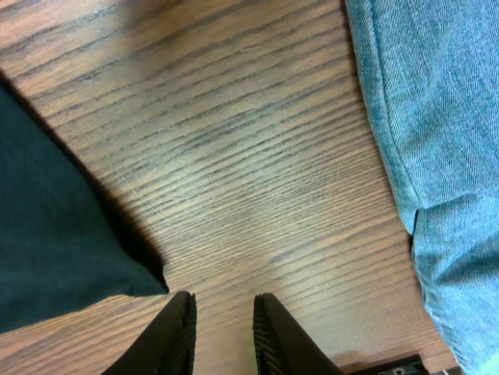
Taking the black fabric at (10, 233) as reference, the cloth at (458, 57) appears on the right side in the photo.
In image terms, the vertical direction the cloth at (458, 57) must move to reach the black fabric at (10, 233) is down.
